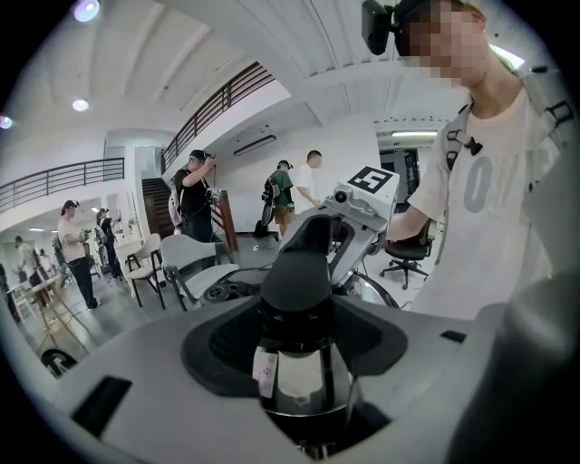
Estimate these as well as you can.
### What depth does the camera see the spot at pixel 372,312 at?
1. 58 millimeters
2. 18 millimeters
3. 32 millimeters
1

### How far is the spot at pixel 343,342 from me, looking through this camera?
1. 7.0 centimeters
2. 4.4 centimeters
1

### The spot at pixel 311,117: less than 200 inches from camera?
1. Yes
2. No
1

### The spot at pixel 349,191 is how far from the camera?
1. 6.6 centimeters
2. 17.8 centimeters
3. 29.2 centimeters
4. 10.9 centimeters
2

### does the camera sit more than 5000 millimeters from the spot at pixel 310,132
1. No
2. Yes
1

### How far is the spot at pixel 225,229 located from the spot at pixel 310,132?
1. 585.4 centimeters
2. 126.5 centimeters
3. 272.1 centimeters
3

